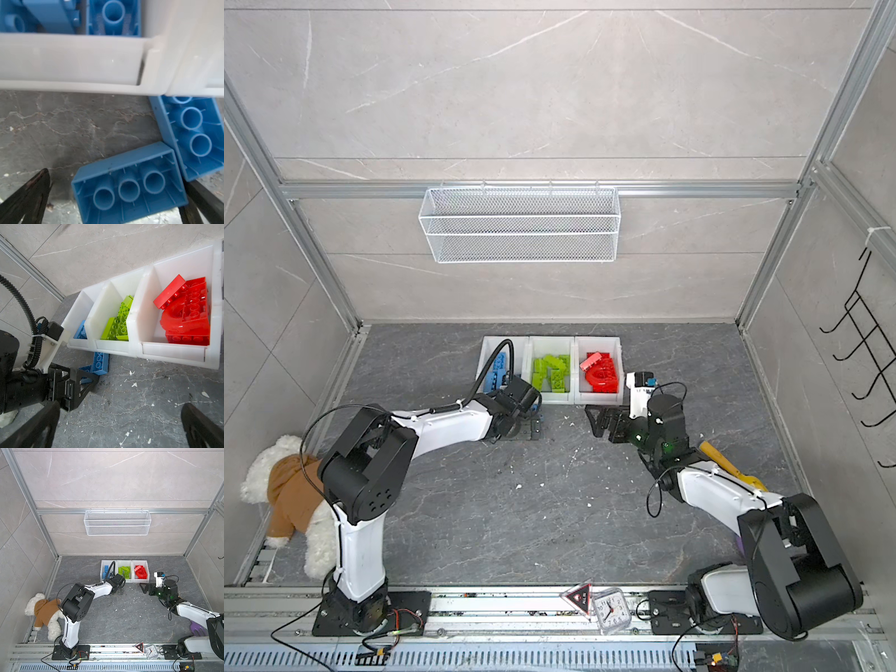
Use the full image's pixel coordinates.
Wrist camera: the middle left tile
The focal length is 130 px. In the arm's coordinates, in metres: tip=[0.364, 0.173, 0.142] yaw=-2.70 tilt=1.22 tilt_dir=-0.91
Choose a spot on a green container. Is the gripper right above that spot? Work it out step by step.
Green container: at (112, 345)
Where the gripper would land: (166, 426)
Error right in the picture: about -0.068 m
Error up in the picture: about 0.132 m
Picture right, in the arm's axes = (cos(yaw), sin(yaw)) = (cos(-2.70), sin(-2.70)) = (-0.904, -0.427)
Picture up, in the arm's axes = (-sin(yaw), cos(yaw)) = (0.427, -0.904)
Move = error right * picture right + error up * picture up = -0.068 * (-0.904, -0.427) + 0.132 * (0.427, -0.904) = (0.118, -0.090) m
Goal = tip + move = (0.364, 0.173) + (0.118, -0.090) = (0.482, 0.083) m
Length of the move = sqrt(0.118^2 + (-0.090)^2) = 0.148 m
Lined up (within 0.02 m)? 0.148 >= 0.02, so no
